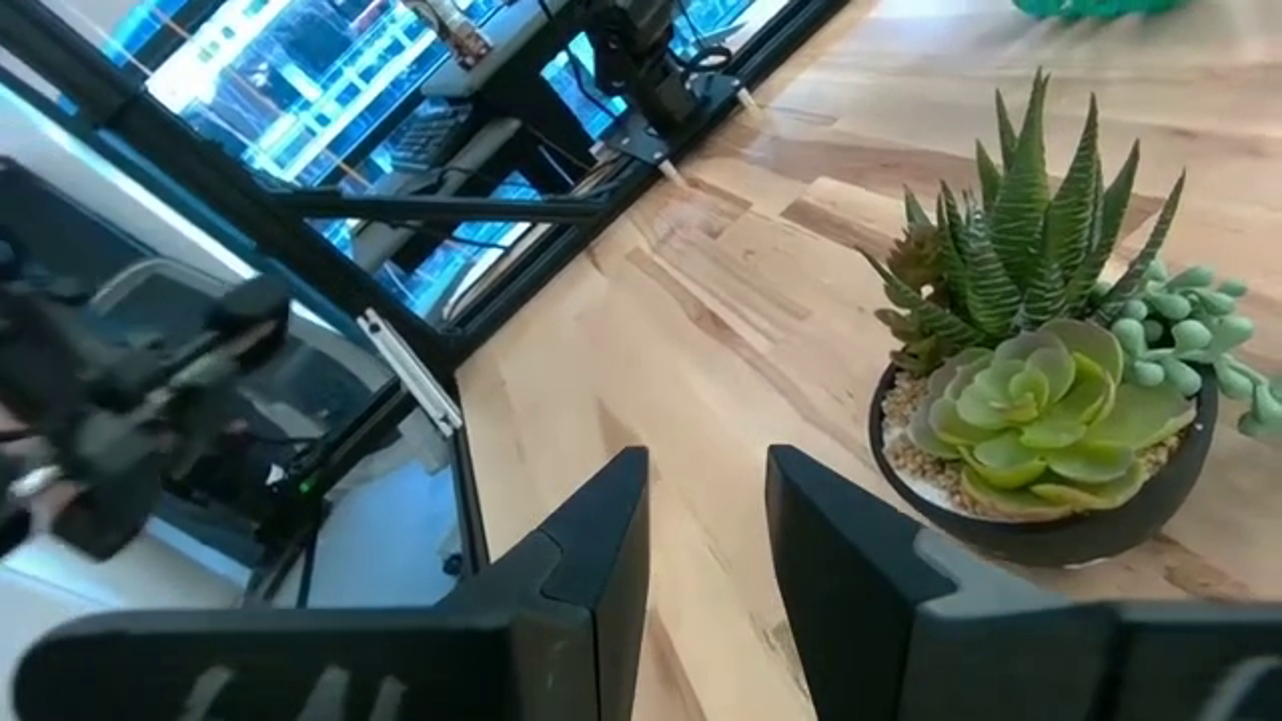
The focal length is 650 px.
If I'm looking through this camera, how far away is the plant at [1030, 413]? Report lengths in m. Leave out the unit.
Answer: 0.188
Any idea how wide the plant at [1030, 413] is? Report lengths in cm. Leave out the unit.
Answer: 6.4
